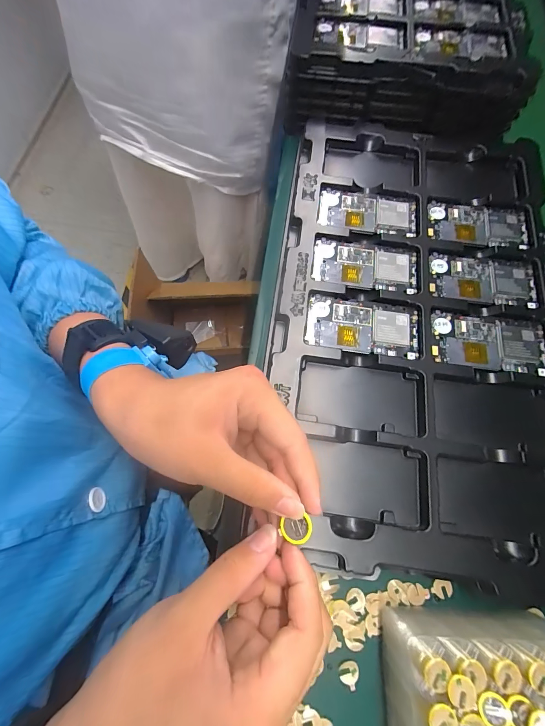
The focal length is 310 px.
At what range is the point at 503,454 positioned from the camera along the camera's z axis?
1.034 feet

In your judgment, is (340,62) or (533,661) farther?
(340,62)

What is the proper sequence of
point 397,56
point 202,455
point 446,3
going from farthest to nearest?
point 446,3 > point 397,56 > point 202,455

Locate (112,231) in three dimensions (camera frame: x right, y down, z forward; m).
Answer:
(-0.722, -0.595, 1.417)

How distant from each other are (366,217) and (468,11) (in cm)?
38.3

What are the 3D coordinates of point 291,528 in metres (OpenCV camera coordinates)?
(0.012, 0.103, 0.195)

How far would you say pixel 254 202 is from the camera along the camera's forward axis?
34.75 inches

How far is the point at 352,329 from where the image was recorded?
35.8cm

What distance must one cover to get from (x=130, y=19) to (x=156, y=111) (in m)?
0.109

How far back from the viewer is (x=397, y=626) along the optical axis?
252mm

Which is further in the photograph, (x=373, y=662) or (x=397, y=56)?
(x=397, y=56)

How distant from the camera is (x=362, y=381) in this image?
35.7 cm

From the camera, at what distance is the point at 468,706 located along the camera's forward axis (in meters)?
0.218

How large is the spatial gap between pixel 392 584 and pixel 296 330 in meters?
0.268

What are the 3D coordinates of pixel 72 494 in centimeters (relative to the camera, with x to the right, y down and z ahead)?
(-15.3, 10.1, 24.0)

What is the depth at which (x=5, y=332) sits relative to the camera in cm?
21.3

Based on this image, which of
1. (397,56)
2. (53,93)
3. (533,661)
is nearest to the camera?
(533,661)

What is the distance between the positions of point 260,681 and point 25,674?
17.0 cm

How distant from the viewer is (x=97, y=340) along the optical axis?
0.783 feet

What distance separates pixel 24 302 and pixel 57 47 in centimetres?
106.9

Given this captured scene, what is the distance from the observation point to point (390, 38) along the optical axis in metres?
0.452

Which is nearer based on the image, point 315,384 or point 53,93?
point 315,384

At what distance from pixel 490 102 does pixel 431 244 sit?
22.6 centimetres
